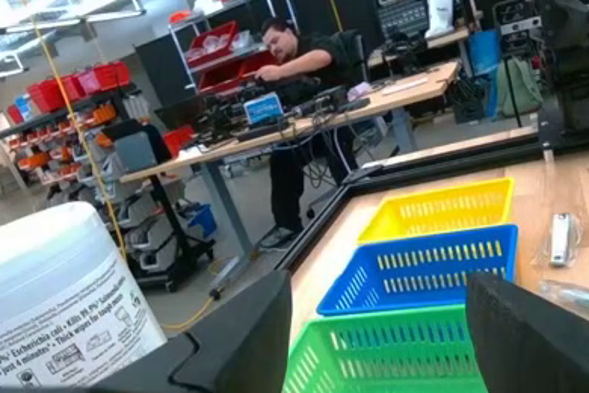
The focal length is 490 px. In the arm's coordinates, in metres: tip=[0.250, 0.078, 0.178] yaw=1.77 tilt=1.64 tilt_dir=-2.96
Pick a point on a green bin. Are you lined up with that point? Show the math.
Green bin: pixel (385, 381)
Where the gripper would land if lowered straight down: below the picture
Gap right in the picture ~ -0.029 m
Gap up in the picture ~ 0.220 m
Picture right, in the arm's axes = (cos(yaw), sin(yaw)) = (cos(1.77), sin(1.77)) = (-0.198, 0.980)
Picture up, in the arm's axes = (-sin(yaw), cos(yaw)) = (-0.980, -0.198)
Move = gap right * picture right + gap up * picture up = -0.029 * (-0.198, 0.980) + 0.220 * (-0.980, -0.198) = (-0.210, -0.072) m
Goal = tip + move = (0.250, 0.078) + (-0.210, -0.072) = (0.040, 0.006) m
Distance to move = sqrt((-0.210)**2 + (-0.072)**2) = 0.222 m
Lined up (within 0.02 m)? 0.222 >= 0.02, so no
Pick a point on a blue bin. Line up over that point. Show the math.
Blue bin: pixel (405, 274)
Where the gripper would land if lowered straight down: below the picture
Gap right in the picture ~ 0.009 m
Gap up in the picture ~ 0.336 m
Picture right, in the arm's axes = (cos(yaw), sin(yaw)) = (cos(1.77), sin(1.77)) = (-0.198, 0.980)
Picture up, in the arm's axes = (-sin(yaw), cos(yaw)) = (-0.980, -0.198)
Move = gap right * picture right + gap up * picture up = 0.009 * (-0.198, 0.980) + 0.336 * (-0.980, -0.198) = (-0.331, -0.058) m
Goal = tip + move = (0.250, 0.078) + (-0.331, -0.058) = (-0.081, 0.020) m
Distance to move = sqrt((-0.331)**2 + (-0.058)**2) = 0.336 m
Lined up before moving (within 0.02 m)? 0.336 >= 0.02, so no
